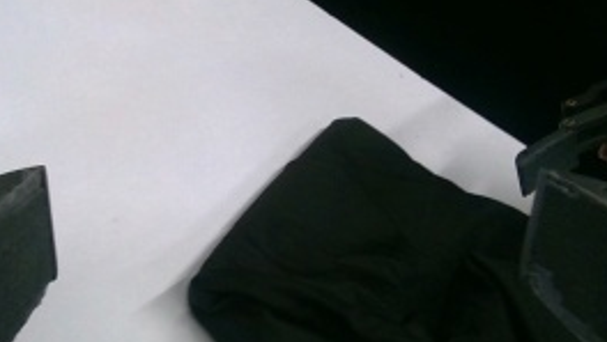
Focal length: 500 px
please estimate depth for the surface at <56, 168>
225 mm
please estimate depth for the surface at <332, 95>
405 mm
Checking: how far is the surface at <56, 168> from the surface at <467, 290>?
214 mm
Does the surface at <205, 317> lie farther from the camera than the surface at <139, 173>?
no
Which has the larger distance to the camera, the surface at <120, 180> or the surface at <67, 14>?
the surface at <67, 14>
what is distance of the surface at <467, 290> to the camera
268 mm
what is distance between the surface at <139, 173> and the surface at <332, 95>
200 mm
